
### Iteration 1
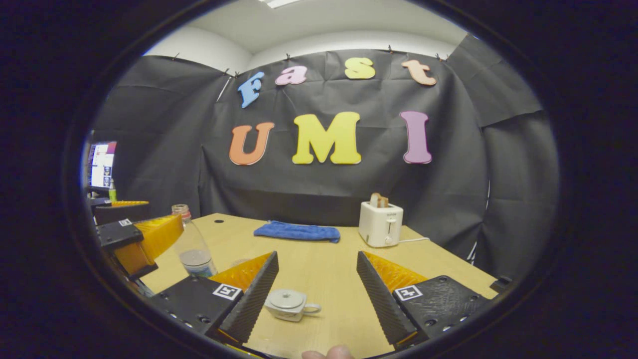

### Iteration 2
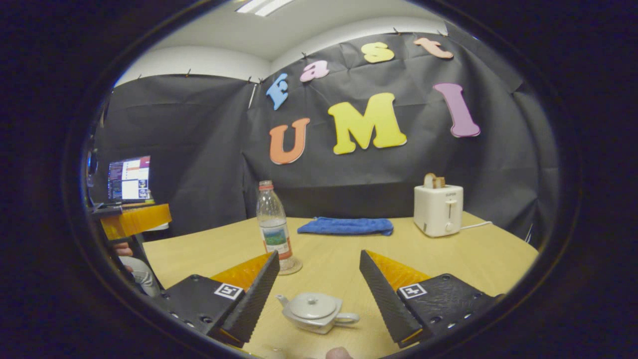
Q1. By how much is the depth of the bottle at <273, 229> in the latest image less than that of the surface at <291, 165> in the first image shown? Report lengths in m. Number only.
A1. 0.514

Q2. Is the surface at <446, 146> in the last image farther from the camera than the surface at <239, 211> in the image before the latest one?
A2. No

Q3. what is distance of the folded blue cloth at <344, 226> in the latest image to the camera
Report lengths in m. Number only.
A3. 0.543

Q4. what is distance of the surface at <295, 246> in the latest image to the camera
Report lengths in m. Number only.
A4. 0.445

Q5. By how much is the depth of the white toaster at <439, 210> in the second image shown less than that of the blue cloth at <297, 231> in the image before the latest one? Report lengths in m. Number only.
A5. 0.281

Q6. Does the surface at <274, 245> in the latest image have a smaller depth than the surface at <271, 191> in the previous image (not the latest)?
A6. Yes

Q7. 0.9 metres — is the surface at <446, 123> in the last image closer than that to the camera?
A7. Yes

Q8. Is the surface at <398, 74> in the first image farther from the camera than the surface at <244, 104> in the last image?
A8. No

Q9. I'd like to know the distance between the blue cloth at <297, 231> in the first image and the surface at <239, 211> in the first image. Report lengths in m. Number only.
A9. 0.467

